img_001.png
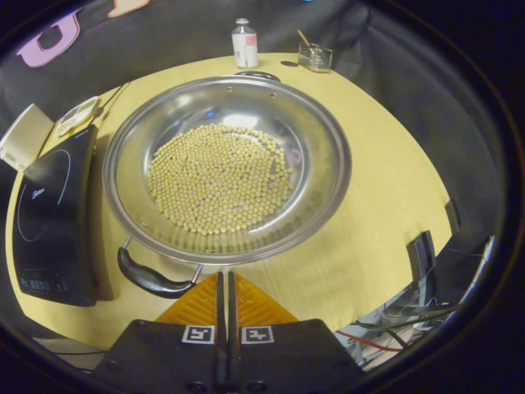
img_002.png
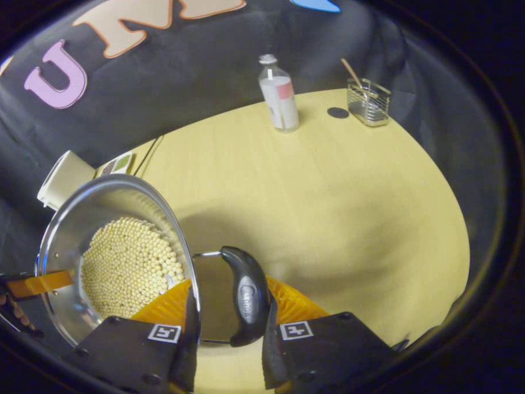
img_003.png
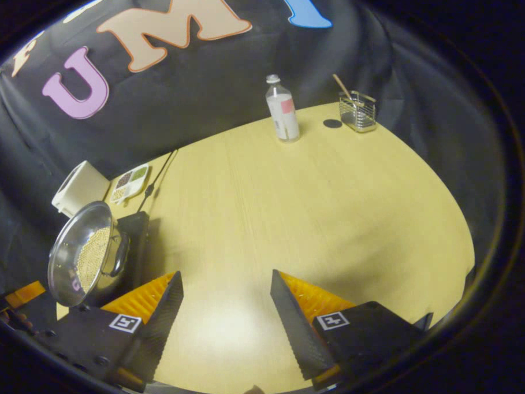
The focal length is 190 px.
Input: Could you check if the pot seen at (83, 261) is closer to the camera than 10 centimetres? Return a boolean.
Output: false
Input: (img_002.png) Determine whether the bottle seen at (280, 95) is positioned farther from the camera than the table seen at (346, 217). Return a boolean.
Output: true
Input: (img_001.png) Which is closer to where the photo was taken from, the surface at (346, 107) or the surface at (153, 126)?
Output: the surface at (153, 126)
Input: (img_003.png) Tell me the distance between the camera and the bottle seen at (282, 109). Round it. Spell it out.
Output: thirty-eight centimetres
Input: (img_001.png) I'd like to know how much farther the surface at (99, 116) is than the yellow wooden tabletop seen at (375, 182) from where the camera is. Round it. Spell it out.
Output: four centimetres
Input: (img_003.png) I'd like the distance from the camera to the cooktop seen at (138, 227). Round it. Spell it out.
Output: thirty-one centimetres
